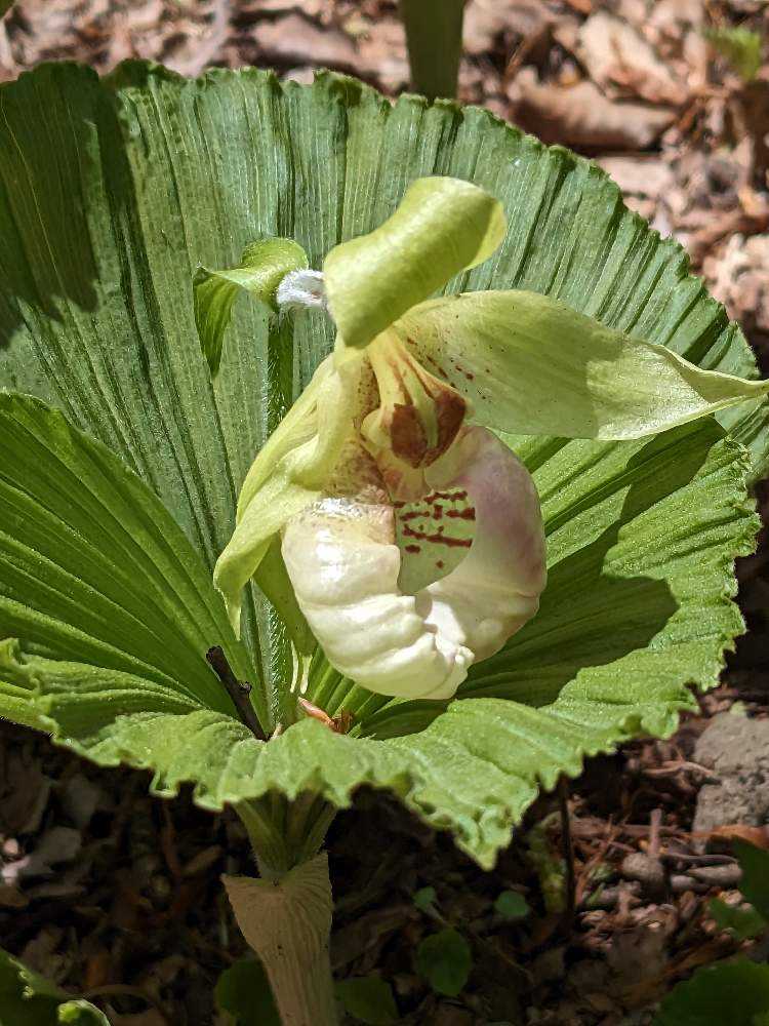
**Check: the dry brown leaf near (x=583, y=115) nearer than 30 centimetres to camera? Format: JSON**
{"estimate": false}

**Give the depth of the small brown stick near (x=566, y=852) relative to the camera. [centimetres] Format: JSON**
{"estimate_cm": 38.4}

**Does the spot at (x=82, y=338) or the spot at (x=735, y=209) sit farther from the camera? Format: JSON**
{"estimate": "spot at (x=735, y=209)"}

